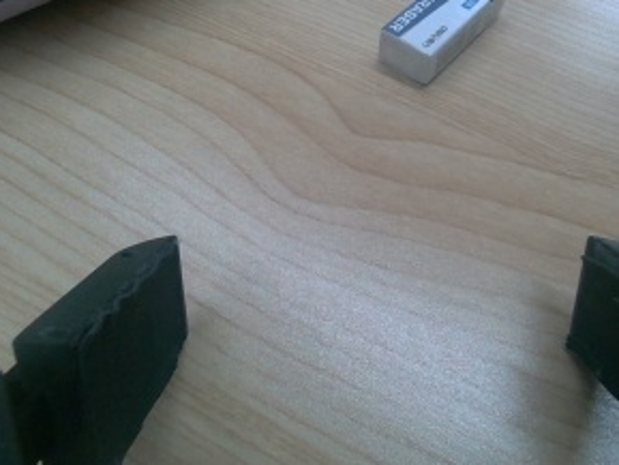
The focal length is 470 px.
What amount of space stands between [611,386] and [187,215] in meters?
0.095

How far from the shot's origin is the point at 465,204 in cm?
11.2

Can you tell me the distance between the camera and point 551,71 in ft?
0.429

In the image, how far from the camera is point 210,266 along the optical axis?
0.356ft

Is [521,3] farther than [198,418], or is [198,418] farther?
[521,3]

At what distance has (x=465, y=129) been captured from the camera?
0.123 meters

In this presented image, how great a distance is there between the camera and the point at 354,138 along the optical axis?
0.404ft

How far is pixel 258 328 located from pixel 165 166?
51 millimetres

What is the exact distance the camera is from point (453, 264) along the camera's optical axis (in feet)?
0.343

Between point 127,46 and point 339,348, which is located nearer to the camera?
point 339,348

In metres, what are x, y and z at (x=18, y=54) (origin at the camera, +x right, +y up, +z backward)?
(-0.088, 0.054, -0.146)

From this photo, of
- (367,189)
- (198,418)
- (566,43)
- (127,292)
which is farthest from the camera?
(566,43)

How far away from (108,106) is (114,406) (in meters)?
0.095

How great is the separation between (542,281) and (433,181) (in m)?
0.035

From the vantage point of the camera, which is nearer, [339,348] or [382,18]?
[339,348]

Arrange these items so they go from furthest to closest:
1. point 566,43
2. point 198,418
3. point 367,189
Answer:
point 566,43, point 367,189, point 198,418

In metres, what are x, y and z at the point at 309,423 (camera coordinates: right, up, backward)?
(0.000, -0.037, -0.091)

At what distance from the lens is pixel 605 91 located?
126mm

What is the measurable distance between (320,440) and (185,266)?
48mm

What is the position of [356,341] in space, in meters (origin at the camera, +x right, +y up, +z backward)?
(0.010, -0.023, -0.098)

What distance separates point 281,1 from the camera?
0.498ft

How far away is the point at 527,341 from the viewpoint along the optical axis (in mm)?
95

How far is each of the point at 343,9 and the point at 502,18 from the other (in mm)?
50
